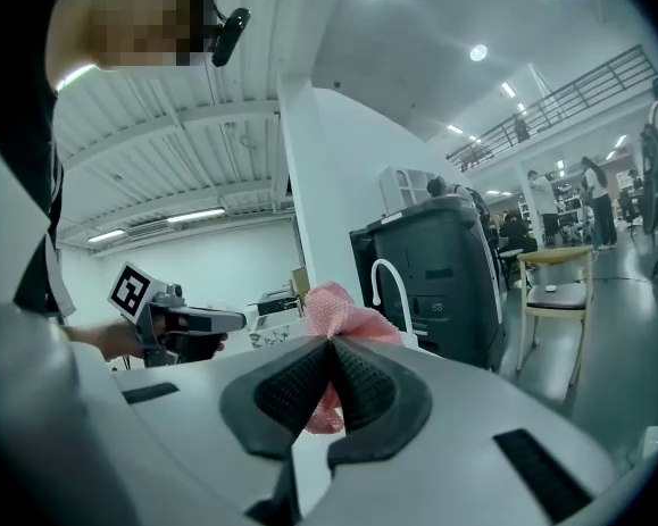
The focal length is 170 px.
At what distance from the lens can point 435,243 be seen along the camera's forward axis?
69.0 cm

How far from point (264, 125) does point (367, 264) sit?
1.97m

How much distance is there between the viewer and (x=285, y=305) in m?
1.83

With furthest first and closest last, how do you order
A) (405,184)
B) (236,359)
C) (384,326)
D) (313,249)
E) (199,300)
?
(199,300) → (405,184) → (313,249) → (384,326) → (236,359)

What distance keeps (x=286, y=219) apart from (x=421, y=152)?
127.70 inches

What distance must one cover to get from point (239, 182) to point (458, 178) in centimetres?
453.3

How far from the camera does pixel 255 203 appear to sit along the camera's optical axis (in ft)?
11.00

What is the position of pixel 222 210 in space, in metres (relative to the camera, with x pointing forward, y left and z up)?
(2.873, 2.041, 0.966)

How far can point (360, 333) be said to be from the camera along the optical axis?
109mm

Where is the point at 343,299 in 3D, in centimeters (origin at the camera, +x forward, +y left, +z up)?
(11.6, -1.0, -2.5)

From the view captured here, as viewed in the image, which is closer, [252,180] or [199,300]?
[252,180]

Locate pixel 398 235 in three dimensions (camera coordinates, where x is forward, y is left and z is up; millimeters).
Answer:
(849, -364, 140)

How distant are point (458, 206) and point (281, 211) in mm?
3775

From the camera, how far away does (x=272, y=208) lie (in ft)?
12.30

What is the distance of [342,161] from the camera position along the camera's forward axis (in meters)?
2.05

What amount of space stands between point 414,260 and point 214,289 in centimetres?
386.7

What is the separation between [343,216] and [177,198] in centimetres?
315.5

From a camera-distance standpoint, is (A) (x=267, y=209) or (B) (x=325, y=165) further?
(A) (x=267, y=209)

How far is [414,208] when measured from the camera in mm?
699

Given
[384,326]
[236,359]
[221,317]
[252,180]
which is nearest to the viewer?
[236,359]

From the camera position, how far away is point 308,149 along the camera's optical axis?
0.91 metres

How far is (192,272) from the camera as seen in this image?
3.17 metres

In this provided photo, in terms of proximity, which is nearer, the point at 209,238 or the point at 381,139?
the point at 381,139
